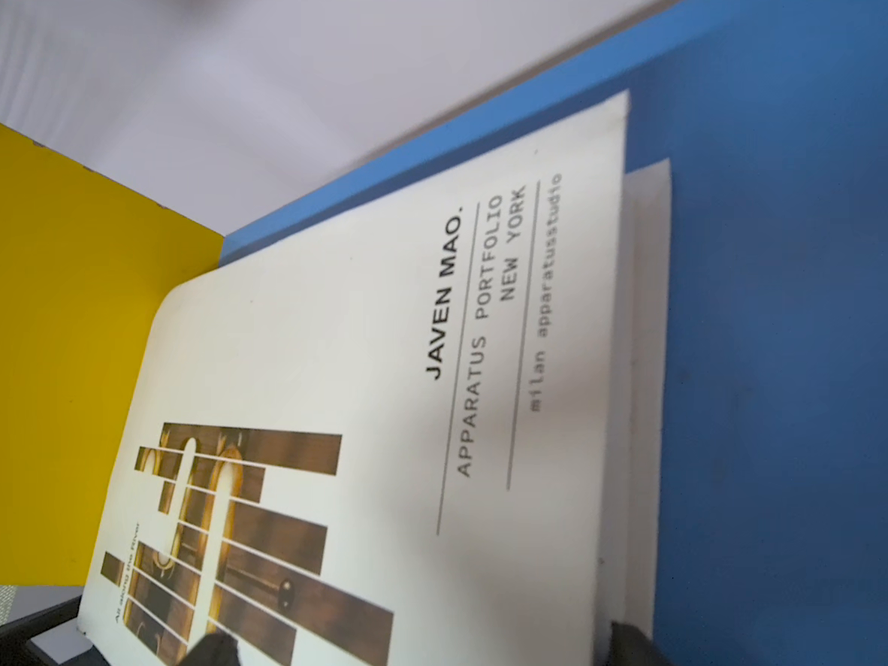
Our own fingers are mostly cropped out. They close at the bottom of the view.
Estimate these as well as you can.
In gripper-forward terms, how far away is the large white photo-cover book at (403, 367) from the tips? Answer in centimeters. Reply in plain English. Projected onto the approach axis, the distance from the fingertips to the large white photo-cover book at (403, 367) comes to 6 cm.
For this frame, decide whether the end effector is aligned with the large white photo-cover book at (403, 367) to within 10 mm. nope
